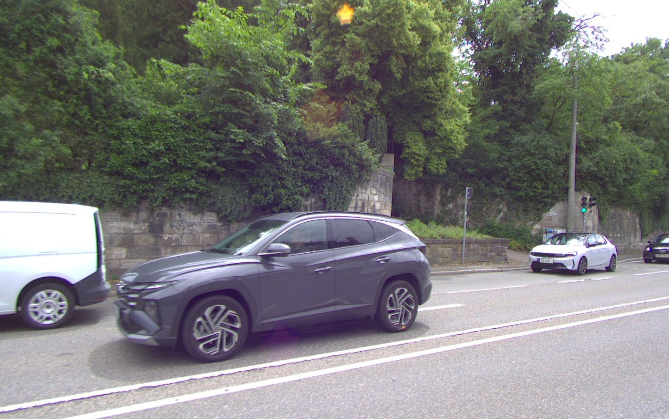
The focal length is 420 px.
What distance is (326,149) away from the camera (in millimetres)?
12957

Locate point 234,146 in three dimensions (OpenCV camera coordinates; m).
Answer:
(-2.84, -1.70, 11.80)

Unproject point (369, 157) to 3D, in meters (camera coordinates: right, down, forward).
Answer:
(1.14, -1.66, 14.17)

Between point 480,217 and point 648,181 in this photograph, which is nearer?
point 480,217

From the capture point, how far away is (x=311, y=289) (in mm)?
5160

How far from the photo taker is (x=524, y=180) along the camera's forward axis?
952 inches

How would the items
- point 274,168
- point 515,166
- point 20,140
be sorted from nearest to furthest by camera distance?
point 20,140, point 274,168, point 515,166

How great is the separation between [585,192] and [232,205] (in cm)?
2152

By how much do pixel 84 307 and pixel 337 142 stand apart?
8.50 meters

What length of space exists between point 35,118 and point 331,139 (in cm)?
774

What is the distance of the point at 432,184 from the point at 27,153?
21.7 m

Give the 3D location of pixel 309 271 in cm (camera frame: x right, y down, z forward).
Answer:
(-32, 74, 516)

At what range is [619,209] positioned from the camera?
28.4 meters

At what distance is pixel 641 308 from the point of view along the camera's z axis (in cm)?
822

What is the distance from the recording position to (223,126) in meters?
11.5

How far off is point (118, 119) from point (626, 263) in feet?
69.3

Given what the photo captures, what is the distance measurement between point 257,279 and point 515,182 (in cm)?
2250

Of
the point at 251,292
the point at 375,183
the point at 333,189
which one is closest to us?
the point at 251,292

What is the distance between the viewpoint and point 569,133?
24.2 m

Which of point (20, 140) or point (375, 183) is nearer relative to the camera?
point (20, 140)

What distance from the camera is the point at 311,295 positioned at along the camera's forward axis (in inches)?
202

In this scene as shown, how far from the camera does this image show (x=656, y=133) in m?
31.5

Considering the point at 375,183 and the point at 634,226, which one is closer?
the point at 375,183
